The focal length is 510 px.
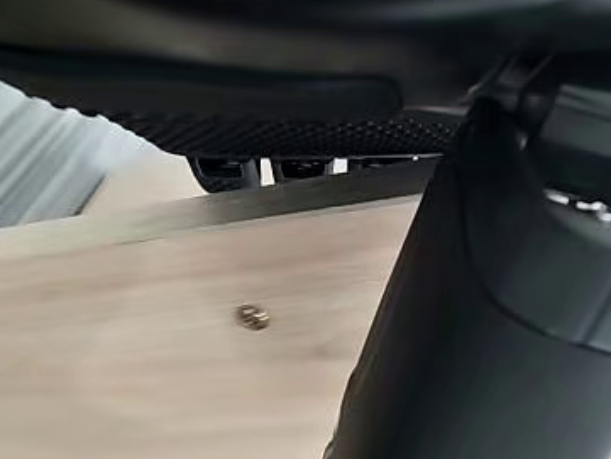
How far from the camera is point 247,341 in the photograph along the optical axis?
0.135 metres

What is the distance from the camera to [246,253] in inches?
4.70

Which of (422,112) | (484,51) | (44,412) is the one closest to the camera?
(484,51)

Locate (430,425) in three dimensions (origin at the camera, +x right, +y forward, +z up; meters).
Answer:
(0.016, 0.063, -0.025)

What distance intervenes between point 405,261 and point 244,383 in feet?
0.303

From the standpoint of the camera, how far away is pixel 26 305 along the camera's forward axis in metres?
0.138

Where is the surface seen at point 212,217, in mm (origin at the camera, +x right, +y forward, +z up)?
(-21, 119, 2)

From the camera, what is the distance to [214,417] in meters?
0.154

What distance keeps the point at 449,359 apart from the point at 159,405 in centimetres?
11.7

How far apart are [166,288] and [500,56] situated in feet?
0.327

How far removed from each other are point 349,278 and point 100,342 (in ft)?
0.233

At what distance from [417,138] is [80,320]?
98 millimetres

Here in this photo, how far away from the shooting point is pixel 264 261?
120 mm

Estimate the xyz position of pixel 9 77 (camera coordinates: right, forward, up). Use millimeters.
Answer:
(-35, 65, 18)

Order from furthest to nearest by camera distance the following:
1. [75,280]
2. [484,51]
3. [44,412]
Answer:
[44,412]
[75,280]
[484,51]

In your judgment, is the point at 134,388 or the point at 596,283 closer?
the point at 596,283

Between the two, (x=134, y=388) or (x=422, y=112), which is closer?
(x=422, y=112)

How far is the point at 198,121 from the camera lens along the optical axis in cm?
8.8

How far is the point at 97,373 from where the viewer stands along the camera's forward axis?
0.490ft

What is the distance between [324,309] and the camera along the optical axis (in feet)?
0.413

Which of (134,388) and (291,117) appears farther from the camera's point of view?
(134,388)

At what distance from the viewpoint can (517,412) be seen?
58 mm
